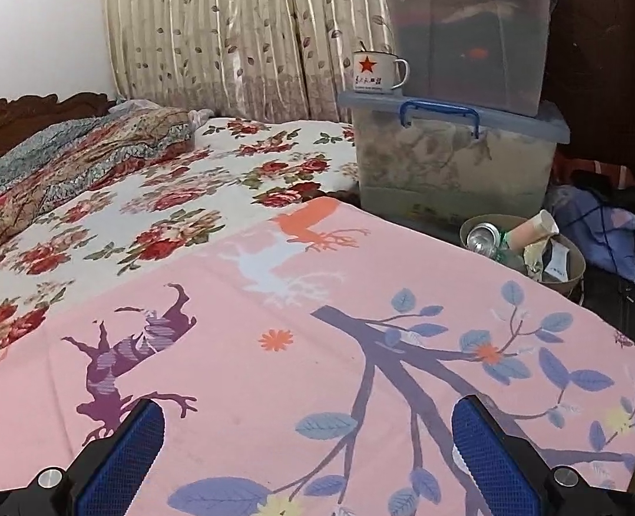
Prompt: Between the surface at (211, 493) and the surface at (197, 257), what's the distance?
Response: about 0.380 m

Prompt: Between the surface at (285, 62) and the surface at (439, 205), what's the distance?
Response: about 1.098 m

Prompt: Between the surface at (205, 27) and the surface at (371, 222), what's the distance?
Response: about 1.551 m

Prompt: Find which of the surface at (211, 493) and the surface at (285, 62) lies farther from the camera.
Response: the surface at (285, 62)

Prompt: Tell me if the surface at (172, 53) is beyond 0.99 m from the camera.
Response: yes

